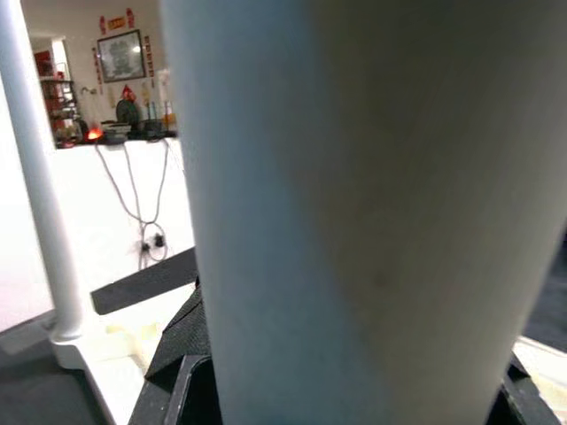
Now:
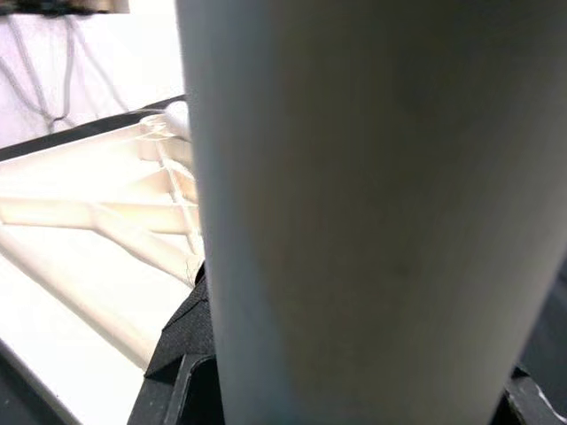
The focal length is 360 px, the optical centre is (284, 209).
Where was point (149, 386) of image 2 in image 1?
on the gripper
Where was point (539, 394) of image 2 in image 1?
on the gripper
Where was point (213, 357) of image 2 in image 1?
on the gripper
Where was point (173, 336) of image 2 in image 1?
on the gripper
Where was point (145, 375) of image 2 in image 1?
on the gripper
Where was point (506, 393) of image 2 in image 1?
on the gripper
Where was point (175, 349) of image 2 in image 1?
on the gripper
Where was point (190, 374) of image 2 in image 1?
on the gripper
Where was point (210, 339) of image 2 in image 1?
on the gripper
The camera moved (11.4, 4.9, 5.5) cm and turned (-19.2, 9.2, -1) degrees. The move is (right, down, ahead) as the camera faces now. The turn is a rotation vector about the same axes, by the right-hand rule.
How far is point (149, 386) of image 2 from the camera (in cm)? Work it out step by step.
Match in image 1: it moves with the camera, so can't triangulate
Depth ≈ 6.2 cm
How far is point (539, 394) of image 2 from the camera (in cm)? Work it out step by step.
Match in image 1: it moves with the camera, so can't triangulate
Depth ≈ 6.3 cm
